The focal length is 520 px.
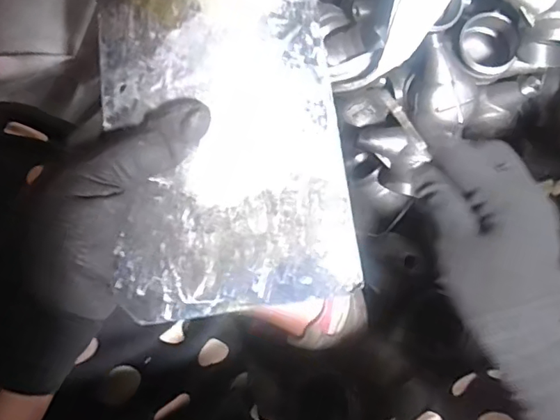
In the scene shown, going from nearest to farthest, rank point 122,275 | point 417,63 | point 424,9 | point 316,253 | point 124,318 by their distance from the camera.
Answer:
point 316,253
point 122,275
point 124,318
point 424,9
point 417,63

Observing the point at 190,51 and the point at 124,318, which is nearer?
the point at 190,51

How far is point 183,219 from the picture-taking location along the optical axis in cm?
25.5

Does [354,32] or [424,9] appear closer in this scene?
[424,9]

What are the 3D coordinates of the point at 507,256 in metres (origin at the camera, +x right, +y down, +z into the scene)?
(0.116, 0.023, 0.266)

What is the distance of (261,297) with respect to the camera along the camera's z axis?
0.24m

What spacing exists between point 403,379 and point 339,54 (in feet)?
1.31

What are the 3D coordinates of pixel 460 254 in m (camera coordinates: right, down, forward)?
(0.097, 0.023, 0.281)

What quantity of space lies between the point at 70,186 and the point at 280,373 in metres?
0.42

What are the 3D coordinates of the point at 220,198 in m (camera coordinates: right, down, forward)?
(-0.028, -0.006, 0.251)

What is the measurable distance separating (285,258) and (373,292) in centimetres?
45.2

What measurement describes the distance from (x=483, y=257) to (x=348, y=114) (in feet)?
1.49

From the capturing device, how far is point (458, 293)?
0.28 metres

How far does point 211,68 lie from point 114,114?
0.06 m

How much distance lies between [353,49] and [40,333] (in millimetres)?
503

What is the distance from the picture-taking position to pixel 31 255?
0.24 meters

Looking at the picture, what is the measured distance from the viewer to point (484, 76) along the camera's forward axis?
673mm

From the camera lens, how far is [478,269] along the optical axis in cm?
27.2

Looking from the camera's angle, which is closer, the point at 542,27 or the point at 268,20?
the point at 268,20

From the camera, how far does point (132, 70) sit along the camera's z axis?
0.890 feet

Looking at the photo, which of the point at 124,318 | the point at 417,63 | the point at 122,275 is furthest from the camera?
the point at 417,63

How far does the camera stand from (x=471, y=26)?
64.6 cm

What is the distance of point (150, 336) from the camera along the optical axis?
38.6 cm
